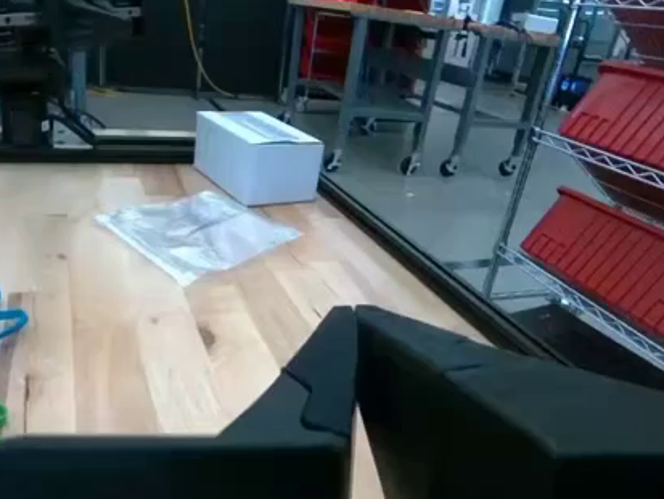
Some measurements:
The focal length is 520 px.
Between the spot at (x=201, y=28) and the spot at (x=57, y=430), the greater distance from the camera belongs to the spot at (x=201, y=28).
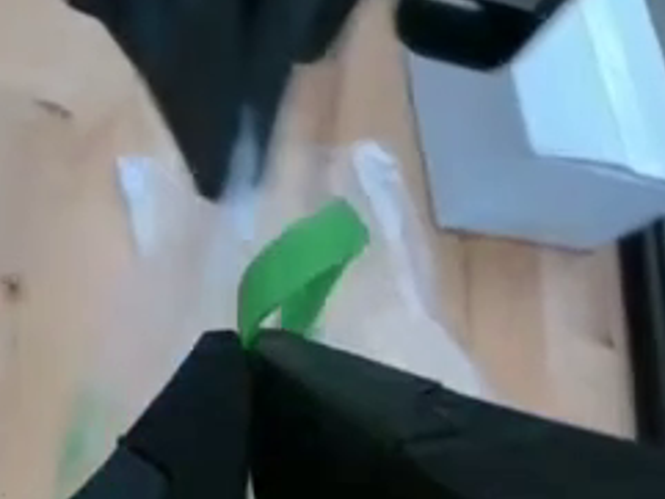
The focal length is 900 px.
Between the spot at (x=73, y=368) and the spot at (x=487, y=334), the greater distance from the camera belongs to the spot at (x=487, y=334).
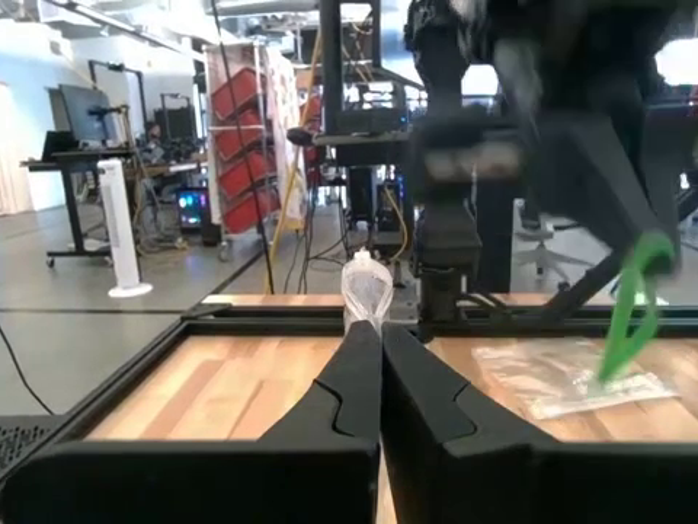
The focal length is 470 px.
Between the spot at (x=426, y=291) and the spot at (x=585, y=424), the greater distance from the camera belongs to the spot at (x=426, y=291).
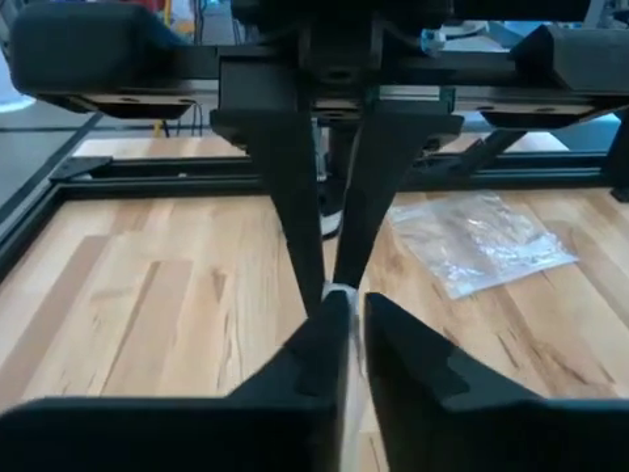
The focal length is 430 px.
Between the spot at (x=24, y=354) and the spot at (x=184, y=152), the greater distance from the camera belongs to the spot at (x=184, y=152).
